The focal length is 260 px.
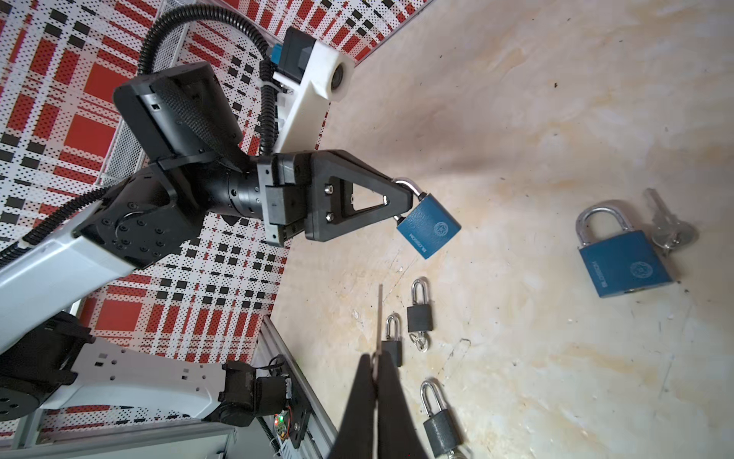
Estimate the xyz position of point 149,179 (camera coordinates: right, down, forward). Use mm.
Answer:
(-201, -38, 231)

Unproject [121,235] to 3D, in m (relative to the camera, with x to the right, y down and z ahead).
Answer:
(-0.209, 0.008, 0.214)

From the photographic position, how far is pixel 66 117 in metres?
0.546

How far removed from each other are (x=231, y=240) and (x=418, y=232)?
2.300 ft

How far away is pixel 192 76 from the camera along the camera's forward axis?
18.4 centimetres

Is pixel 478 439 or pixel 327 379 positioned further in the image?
pixel 327 379

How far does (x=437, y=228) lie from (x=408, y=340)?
184 mm

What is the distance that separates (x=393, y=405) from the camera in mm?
69

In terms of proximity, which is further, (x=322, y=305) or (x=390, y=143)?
(x=322, y=305)

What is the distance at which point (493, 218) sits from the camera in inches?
10.71

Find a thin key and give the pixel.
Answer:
(379, 314)

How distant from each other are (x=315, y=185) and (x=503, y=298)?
197 millimetres

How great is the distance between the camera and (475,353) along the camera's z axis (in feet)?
0.823

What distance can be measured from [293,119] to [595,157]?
246mm

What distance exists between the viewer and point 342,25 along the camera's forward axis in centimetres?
65.6

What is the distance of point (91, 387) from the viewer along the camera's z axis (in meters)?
0.311

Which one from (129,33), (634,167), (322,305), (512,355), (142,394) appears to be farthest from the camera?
(129,33)

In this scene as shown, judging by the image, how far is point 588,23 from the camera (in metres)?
0.245
